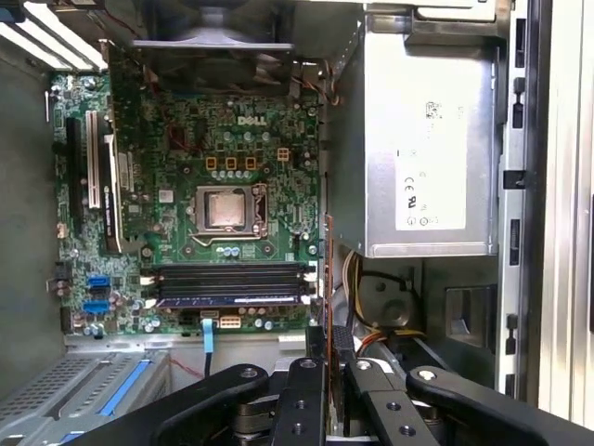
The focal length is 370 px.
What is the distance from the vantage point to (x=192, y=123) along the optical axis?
342mm

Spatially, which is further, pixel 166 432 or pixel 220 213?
pixel 220 213

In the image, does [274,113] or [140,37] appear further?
[274,113]

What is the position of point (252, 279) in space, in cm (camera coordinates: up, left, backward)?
(-5.0, 4.2, -34.9)

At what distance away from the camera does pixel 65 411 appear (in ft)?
0.835

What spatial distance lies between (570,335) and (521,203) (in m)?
0.082

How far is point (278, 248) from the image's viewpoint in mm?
355

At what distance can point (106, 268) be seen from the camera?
34.5 cm

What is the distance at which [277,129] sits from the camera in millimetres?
348

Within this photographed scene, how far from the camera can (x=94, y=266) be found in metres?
0.344

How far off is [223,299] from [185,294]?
38mm

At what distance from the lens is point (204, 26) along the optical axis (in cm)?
20.2

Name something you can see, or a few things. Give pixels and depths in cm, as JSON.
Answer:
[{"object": "processor socket", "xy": [225, 209], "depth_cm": 34.4}, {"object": "grey power supply", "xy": [427, 158], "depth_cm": 21.4}]

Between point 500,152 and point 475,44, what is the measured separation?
64mm

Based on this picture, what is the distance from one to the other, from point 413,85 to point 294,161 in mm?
157

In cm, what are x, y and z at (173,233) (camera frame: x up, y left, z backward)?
(-0.6, 11.8, -34.7)

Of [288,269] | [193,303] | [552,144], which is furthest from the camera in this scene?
[288,269]

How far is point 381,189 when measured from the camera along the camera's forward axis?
21.4cm
